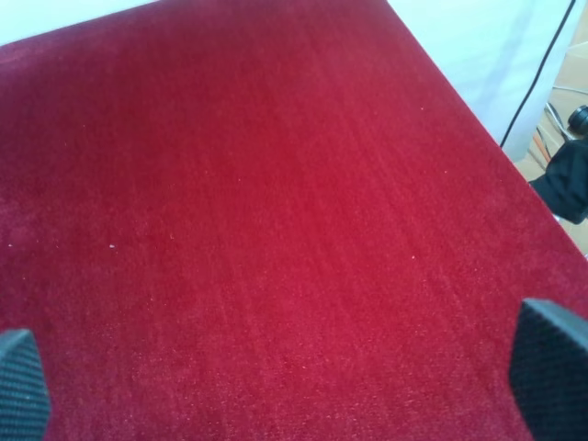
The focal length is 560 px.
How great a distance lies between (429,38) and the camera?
0.90 meters

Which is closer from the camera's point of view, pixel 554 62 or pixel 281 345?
pixel 281 345

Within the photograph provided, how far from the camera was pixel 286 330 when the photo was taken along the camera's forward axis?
390mm

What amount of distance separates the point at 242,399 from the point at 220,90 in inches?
11.80

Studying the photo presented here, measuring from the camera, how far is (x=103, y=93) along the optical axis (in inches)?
21.51

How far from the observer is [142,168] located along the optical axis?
1.599 feet

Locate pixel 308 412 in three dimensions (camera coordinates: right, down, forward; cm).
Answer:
(0.5, 11.4, 35.7)

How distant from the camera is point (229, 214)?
45.2cm

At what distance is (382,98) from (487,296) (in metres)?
0.21

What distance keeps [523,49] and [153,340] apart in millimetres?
862

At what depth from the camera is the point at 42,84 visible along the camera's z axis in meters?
0.56

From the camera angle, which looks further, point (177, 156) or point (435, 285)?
point (177, 156)

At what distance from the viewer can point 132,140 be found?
50.8cm

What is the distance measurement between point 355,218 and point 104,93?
0.926 feet

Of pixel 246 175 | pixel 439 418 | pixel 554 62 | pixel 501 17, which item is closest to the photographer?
pixel 439 418

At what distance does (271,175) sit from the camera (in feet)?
1.55

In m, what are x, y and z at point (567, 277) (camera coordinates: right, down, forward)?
(0.187, 0.032, 0.398)

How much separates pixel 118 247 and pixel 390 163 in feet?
0.75

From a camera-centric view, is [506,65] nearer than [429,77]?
No

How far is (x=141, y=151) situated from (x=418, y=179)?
0.24 meters

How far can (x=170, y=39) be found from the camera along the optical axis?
586 mm

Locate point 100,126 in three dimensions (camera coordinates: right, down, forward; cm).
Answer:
(-18.3, -9.8, 52.1)

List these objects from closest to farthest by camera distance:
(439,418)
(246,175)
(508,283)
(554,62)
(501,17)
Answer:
(439,418), (508,283), (246,175), (501,17), (554,62)
